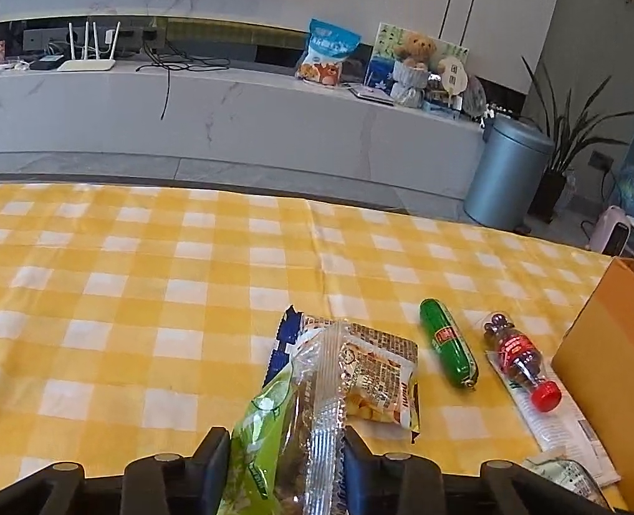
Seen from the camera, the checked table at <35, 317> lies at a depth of 0.265 meters.
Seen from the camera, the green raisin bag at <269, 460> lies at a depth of 0.117 meters.
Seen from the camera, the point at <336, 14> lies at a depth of 1.543 meters.
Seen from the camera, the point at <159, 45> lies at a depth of 1.509 meters.
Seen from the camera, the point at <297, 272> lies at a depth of 0.368 meters.
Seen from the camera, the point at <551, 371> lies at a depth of 0.325 meters.
